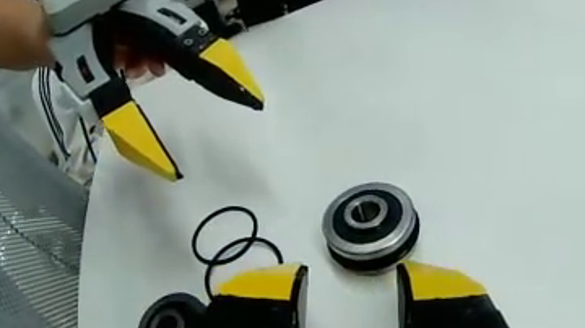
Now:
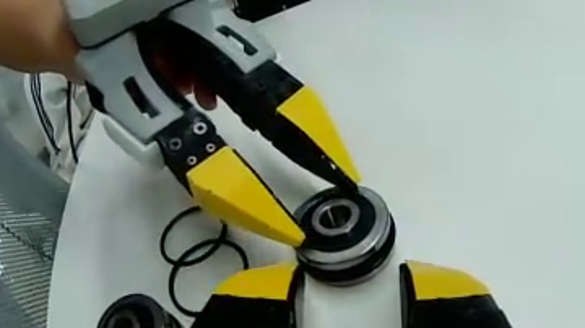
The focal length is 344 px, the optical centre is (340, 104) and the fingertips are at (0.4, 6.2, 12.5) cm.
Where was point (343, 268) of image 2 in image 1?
[373, 258]
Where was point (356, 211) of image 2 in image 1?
[384, 207]
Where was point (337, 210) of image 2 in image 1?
[366, 205]
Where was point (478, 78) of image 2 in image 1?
[483, 79]
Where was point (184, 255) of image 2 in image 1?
[217, 254]
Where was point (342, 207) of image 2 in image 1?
[370, 202]
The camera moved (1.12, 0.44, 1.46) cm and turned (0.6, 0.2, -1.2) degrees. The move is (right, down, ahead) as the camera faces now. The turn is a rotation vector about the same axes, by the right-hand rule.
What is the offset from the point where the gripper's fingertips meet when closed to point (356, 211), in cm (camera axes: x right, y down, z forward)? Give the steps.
Match in image 1: (384, 207)
Lens distortion: small
Corrected for the turn = (384, 207) rotated by (-0.6, -0.2, 1.2) degrees = (381, 212)
Parallax in x = 381 − 356 = 25 px
Pixels from centre = 381 − 340 = 41 px
Depth = (focal length × move right − pixels from centre × move ahead) ÷ parallax = (344 × 1.12 − 41 × 1.46) ÷ 25 = (385.28 − 59.86) ÷ 25 = 325.42 ÷ 25 = 13.0 cm
Right of the camera ≈ 0.6 cm
Down from the camera ≈ 4.2 cm
Offset = (right, down, depth) − fingertips = (0.6, 4.2, 13.0) − (0.4, 6.2, 12.5) = (0.2, -2.0, 0.5) cm
Is that point where the fingertips would close? no
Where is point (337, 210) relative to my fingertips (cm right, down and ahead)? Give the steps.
Match in image 1: (366, 205)
Lens distortion: small
Corrected for the turn = (366, 205) rotated by (-0.6, -0.2, 1.2) degrees = (363, 209)
Parallax in x = 363 − 337 = 26 px
Pixels from centre = 363 − 340 = 23 px
Depth = (focal length × move right − pixels from centre × move ahead) ÷ parallax = (344 × 1.12 − 23 × 1.46) ÷ 26 = (385.28 − 33.58) ÷ 26 = 351.7 ÷ 26 = 13.5 cm
Right of the camera = (x − centre x) × depth ÷ focal length = (337 − 340) × 13.5 ÷ 344 = -0.1 cm
Down from the camera = (y − centre y) × depth ÷ focal length = (210 − 104) × 13.5 ÷ 344 = 4.2 cm
Offset = (right, down, depth) − fingertips = (-0.1, 4.2, 13.5) − (0.4, 6.2, 12.5) = (-0.5, -2.0, 1.0) cm
Is that point where the fingertips would close? no
